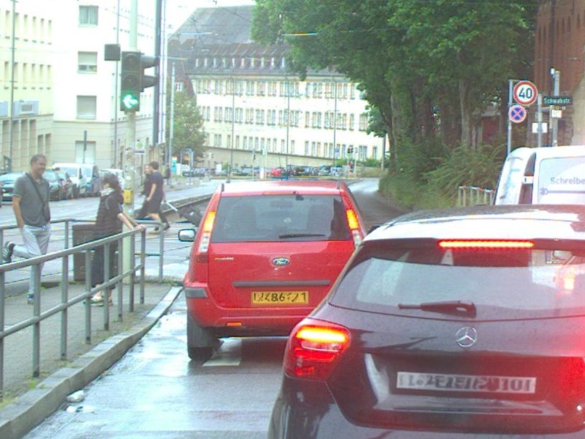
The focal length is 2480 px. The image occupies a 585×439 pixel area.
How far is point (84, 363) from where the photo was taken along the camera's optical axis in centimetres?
1984

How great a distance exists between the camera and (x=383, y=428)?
9.05 metres

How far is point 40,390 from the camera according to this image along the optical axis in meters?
16.9

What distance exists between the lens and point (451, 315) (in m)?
9.10

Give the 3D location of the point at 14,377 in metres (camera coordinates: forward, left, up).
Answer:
(18.37, 2.06, -1.17)

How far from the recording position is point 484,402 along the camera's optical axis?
9087mm

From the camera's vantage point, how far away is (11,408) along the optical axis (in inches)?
601

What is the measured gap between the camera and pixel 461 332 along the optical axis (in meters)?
9.12

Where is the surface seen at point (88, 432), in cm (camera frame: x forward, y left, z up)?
(1447, 119, -123)

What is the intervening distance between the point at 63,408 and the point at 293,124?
260 inches

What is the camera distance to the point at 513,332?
9.06 m

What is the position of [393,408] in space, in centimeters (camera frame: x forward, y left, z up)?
(920, -38, -70)

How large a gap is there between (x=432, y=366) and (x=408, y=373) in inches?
9.2

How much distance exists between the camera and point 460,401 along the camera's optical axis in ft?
29.8
